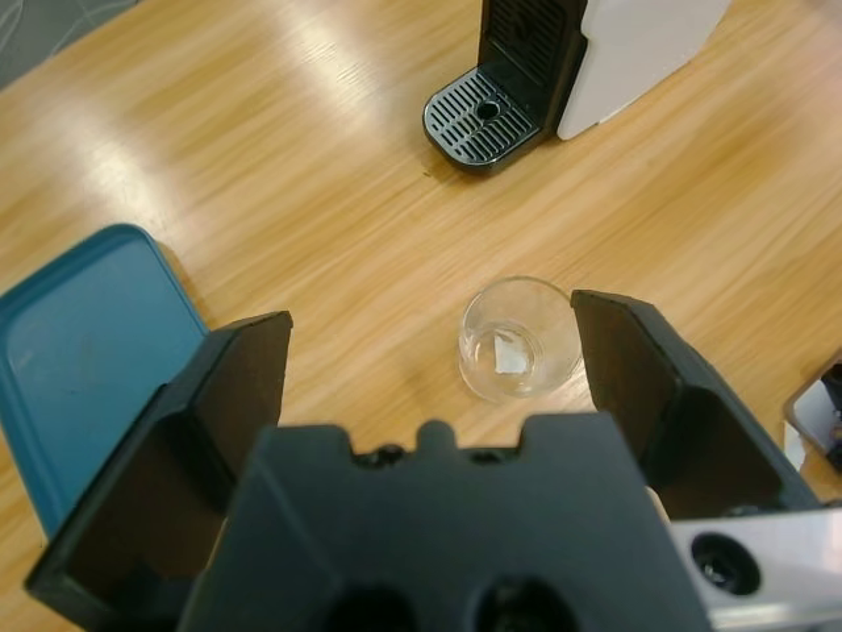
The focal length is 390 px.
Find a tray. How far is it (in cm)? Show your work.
Location: (79, 357)
Opposite edges: (8, 442), (159, 249)
Apparent size = √((159 - 8)² + (442 - 249)²) = 245 px
Physical size ≈ 19.0 cm
Depth = focal length × physical size / apparent size = 390 × 19.0 / 245 = 30.2 cm
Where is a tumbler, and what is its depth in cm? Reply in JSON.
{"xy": [517, 339], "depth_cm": 30.8}
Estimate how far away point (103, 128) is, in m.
0.365
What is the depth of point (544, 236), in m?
0.328
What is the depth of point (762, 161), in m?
0.338
